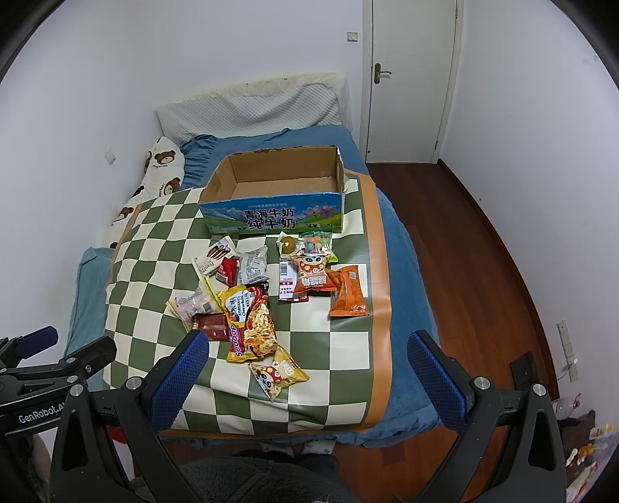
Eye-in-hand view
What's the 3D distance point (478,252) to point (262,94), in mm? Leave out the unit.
1943
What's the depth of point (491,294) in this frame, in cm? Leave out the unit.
122.8
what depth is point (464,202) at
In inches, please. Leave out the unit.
68.3
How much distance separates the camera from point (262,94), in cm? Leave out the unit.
139.7
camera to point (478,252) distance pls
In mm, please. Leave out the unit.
1428
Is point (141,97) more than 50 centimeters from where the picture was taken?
Yes
